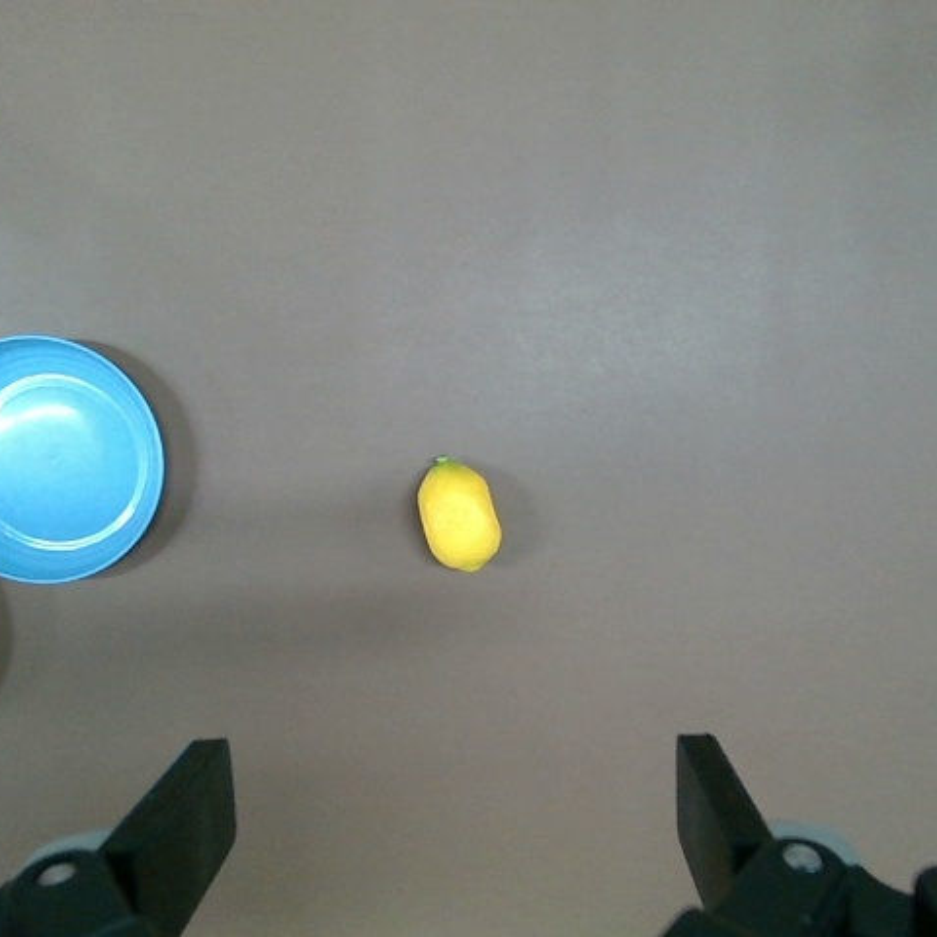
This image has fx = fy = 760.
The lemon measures 5.8 cm across.
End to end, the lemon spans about 9.2 cm.
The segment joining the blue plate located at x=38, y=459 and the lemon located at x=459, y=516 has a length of 35.2 cm.
